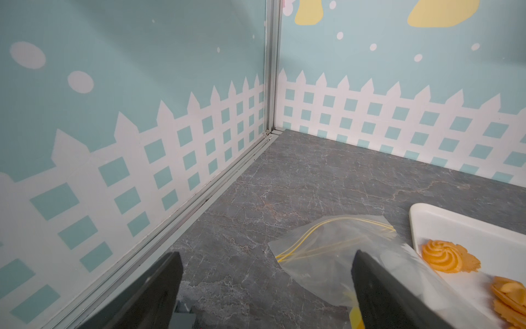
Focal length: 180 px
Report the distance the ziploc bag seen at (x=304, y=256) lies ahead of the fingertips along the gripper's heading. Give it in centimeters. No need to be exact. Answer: 10 cm
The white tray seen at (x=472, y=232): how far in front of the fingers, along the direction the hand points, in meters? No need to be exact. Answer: 0.15 m
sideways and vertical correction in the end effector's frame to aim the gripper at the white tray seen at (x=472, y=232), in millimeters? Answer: Right 324 mm / down 137 mm
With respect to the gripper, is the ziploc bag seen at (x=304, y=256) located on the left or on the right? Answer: Right
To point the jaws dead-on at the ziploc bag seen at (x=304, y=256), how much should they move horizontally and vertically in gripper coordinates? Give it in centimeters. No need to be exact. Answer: Right 5 cm / down 13 cm
